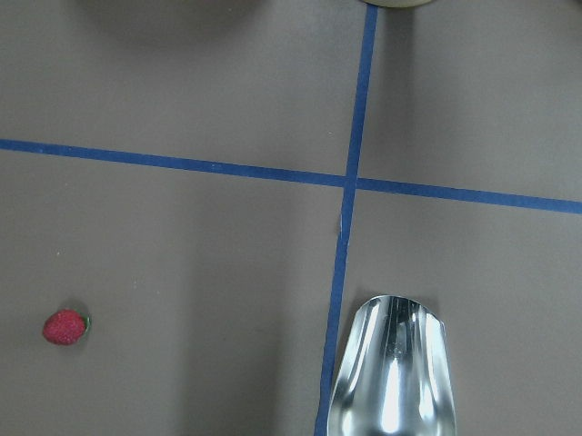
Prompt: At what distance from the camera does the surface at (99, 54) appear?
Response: 39.0 centimetres

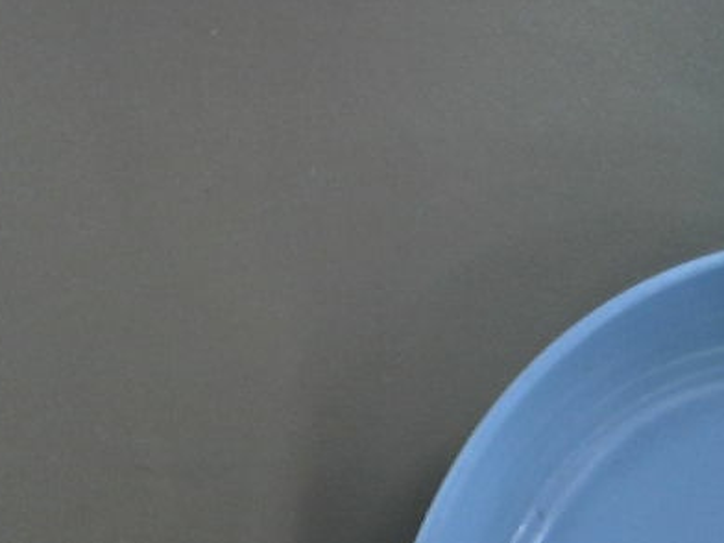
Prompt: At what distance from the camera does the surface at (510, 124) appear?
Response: 20.2 centimetres

